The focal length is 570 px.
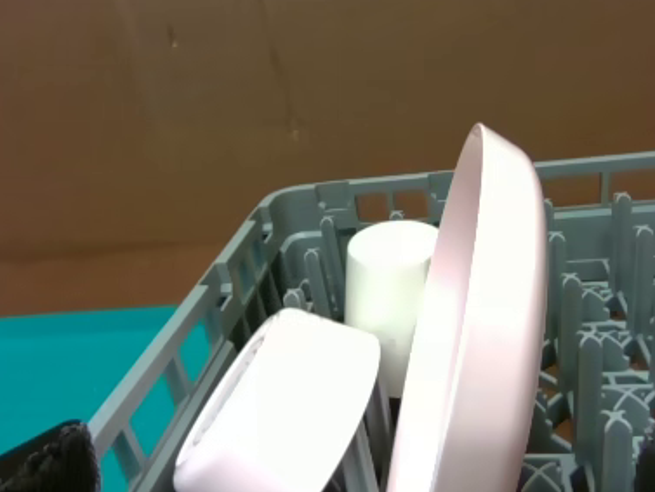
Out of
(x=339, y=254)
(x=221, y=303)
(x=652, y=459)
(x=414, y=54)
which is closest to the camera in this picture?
(x=652, y=459)

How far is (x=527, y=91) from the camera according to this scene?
53.1 cm

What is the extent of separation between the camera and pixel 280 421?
0.720 feet

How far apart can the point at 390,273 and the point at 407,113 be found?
1.021ft

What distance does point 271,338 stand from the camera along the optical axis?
9.90 inches

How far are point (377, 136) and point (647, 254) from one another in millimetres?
300

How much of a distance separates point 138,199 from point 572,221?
47.5cm

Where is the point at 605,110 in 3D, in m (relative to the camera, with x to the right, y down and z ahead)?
(0.268, -0.130, 0.524)

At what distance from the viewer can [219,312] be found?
0.352m

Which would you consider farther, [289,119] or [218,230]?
[218,230]

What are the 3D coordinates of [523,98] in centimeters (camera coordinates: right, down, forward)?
(19.1, -14.3, 53.4)

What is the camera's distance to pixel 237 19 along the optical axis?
0.552m

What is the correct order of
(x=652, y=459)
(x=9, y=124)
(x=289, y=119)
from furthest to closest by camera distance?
(x=9, y=124)
(x=289, y=119)
(x=652, y=459)

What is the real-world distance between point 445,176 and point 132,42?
14.03 inches

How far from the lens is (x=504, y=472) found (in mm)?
118

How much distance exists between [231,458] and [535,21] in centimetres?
46.3

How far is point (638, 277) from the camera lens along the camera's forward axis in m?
0.358

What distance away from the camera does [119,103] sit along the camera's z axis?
616 millimetres

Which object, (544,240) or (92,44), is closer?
(544,240)

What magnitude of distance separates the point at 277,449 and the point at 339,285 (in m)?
0.231

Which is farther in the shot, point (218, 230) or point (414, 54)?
point (218, 230)

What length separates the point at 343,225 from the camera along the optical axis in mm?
475

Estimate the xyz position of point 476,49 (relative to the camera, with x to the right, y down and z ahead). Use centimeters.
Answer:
(14.1, -18.5, 52.2)
